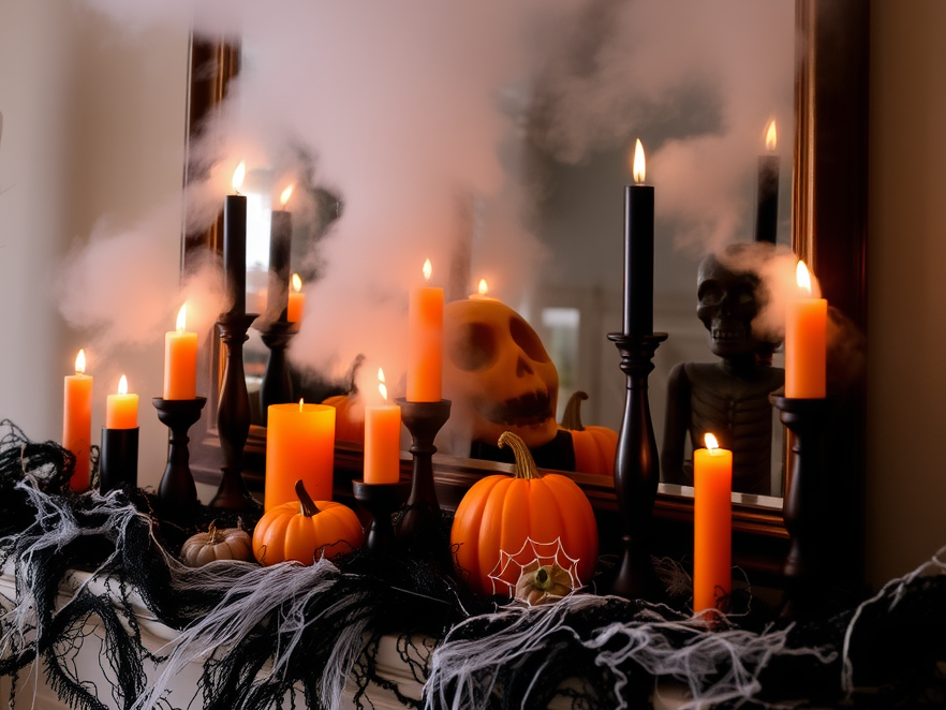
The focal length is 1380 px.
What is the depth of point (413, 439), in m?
1.194
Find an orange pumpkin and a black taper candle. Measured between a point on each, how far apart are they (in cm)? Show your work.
Orange pumpkin: pixel (522, 524), depth: about 105.9 cm
Black taper candle: pixel (638, 250), depth: about 104.5 cm
Difference across the image: about 22.9 cm
Depth difference = 105.9 - 104.5 = 1.4 cm
Total distance = sqrt(difference across the image^2 + depth difference^2) = sqrt(22.9^2 + 1.4^2) = 22.9 cm
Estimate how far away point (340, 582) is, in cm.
107.0
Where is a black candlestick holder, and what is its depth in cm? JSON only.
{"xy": [637, 469], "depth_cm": 105.0}
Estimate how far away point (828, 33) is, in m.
1.093
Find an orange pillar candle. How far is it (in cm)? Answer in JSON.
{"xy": [712, 524], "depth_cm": 98.4}
